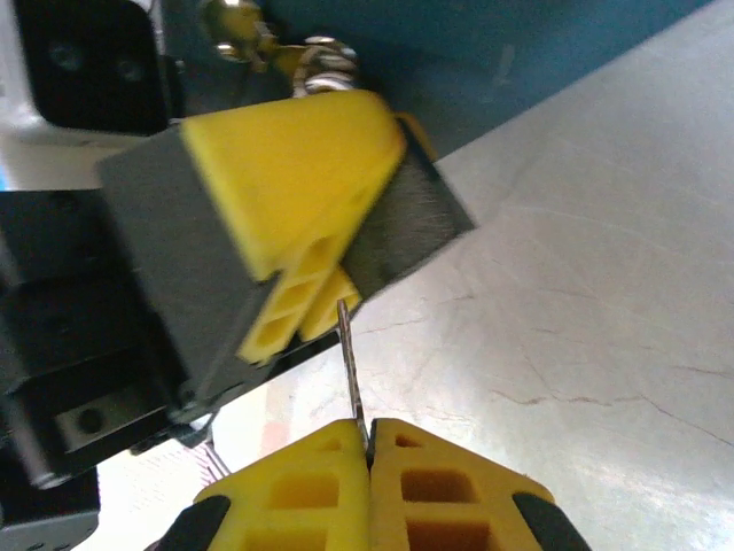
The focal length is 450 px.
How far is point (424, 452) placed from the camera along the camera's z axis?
0.07m

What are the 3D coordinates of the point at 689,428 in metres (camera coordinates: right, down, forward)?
(0.103, 0.047, 0.139)

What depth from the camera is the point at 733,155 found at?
4.87 inches

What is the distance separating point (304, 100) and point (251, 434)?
54.3 centimetres

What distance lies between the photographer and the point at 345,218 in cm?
8.9

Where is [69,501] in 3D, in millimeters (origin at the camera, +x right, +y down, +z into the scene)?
(-125, 95, 190)

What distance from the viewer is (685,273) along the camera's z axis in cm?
13.6

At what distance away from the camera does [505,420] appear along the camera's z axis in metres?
0.20

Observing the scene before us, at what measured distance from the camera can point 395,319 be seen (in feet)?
0.89

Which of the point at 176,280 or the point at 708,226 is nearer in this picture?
the point at 176,280

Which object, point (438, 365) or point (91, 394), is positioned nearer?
point (91, 394)

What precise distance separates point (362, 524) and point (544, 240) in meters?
0.15

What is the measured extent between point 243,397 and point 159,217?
524mm

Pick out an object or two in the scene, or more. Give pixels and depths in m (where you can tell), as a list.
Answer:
- key (348, 356)
- pale desk (574, 287): 0.168 m

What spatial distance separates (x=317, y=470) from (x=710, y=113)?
0.468ft

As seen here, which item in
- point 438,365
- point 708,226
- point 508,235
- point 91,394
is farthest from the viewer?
point 438,365

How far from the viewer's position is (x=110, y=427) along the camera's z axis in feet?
0.35

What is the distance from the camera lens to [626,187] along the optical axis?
0.487 feet
